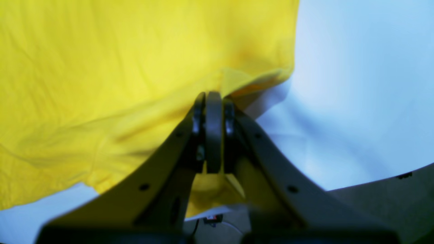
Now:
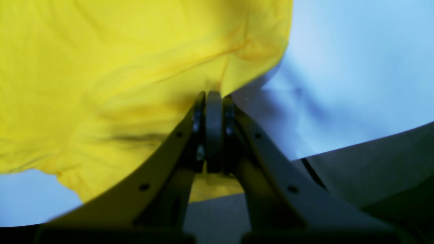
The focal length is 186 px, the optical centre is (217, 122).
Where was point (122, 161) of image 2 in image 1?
hidden
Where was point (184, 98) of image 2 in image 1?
hidden
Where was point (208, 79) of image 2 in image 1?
hidden
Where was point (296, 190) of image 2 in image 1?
on the gripper
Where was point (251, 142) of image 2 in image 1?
on the gripper
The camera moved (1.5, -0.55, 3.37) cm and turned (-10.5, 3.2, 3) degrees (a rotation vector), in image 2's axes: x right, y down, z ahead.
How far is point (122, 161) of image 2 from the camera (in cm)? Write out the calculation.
Same point in image 1: hidden, so can't triangulate
Estimated depth ≈ 15.6 cm
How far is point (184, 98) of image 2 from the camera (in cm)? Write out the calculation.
Same point in image 1: hidden, so can't triangulate
Estimated depth ≈ 14.0 cm
